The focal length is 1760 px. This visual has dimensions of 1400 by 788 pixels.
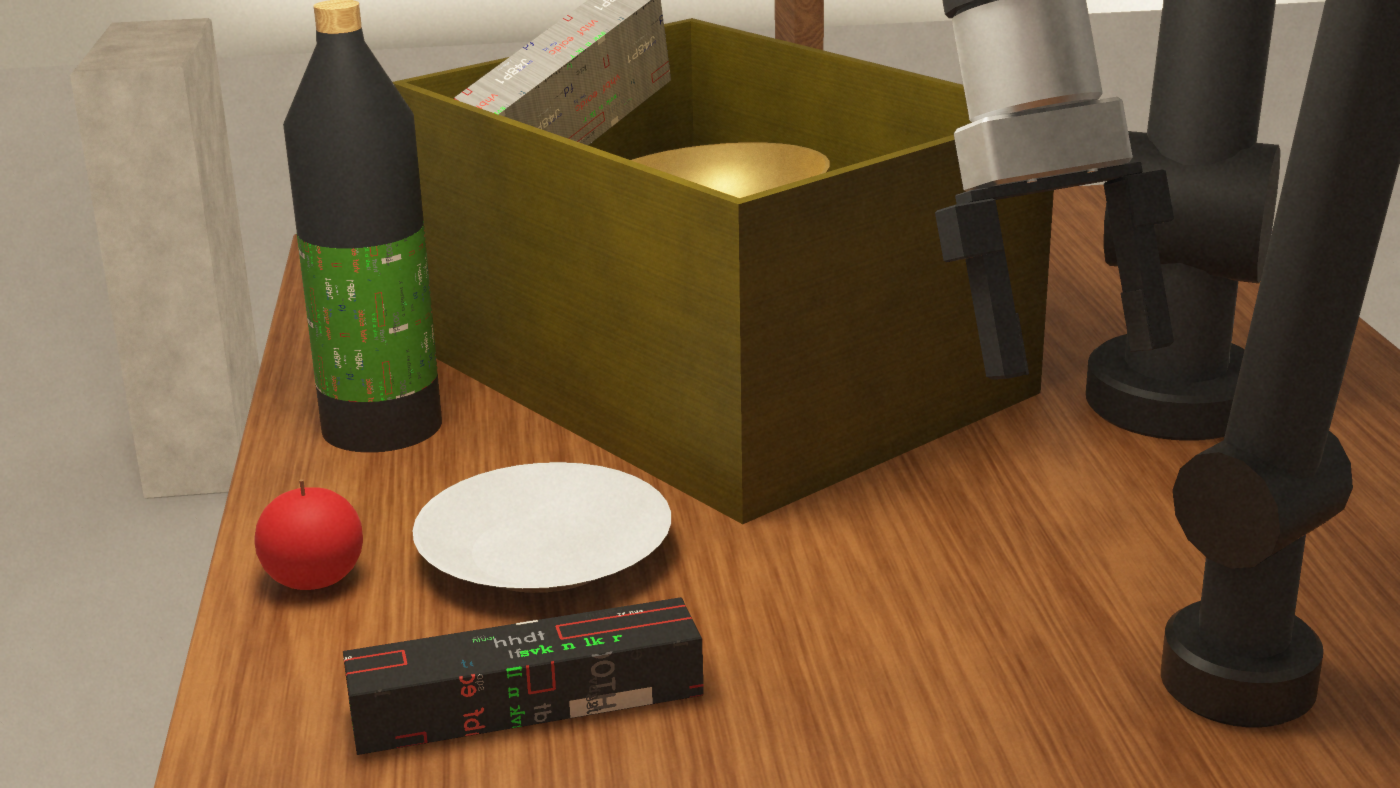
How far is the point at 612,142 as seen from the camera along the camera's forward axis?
1.486m

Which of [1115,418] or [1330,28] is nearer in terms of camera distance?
[1330,28]

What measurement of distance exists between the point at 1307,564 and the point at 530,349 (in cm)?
55.8

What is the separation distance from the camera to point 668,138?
1.525 meters

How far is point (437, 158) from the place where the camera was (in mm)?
1316

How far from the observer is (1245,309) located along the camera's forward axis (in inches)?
57.67

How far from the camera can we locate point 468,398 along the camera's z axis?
1338 millimetres

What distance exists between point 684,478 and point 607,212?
186 mm

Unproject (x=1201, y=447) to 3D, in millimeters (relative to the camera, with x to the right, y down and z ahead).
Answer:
(353, 38, 1237)

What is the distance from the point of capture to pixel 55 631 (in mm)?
2485

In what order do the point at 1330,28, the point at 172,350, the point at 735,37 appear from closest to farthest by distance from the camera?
the point at 1330,28, the point at 735,37, the point at 172,350

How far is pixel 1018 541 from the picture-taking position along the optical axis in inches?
44.19

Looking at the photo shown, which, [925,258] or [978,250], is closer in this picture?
[978,250]

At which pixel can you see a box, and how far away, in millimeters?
(522,674), 938 millimeters

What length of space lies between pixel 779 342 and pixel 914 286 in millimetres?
124

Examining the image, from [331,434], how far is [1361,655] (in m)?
0.705

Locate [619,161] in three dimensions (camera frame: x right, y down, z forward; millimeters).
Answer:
(-52, -151, 1141)

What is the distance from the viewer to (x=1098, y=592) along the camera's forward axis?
1064 mm
